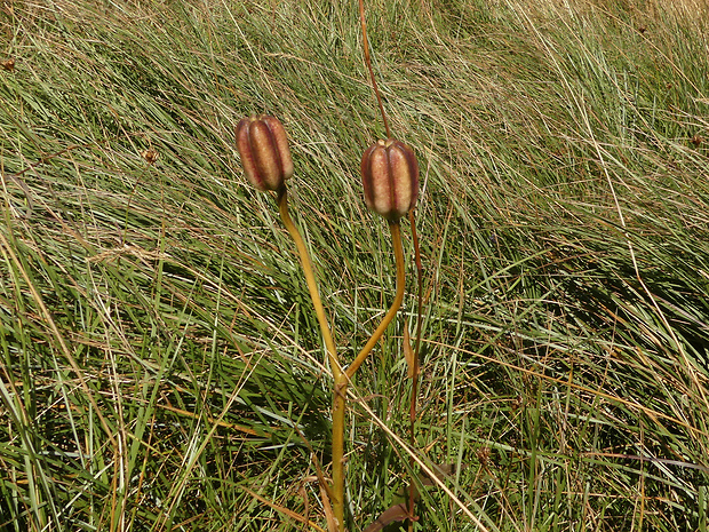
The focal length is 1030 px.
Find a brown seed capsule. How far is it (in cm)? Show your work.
Pixel: (390, 179)
Endpoints: (387, 140), (393, 221)
Apparent size = sqrt((393 - 387)**2 + (221 - 140)**2) = 81 px
Actual size ~ 3.2 cm
Distance = focal length * actual size / apparent size = 1030 * 3.2 / 81 = 40.7 cm
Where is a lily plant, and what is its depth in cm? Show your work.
Pixel: (383, 200)
Endpoints: (273, 118), (342, 530)
Apparent size = sqrt((342 - 273)**2 + (530 - 118)**2) = 418 px
Actual size ~ 16.6 cm
Distance = focal length * actual size / apparent size = 1030 * 16.6 / 418 = 40.9 cm
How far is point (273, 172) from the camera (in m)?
0.413
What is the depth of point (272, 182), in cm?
41.5
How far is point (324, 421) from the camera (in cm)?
60.0
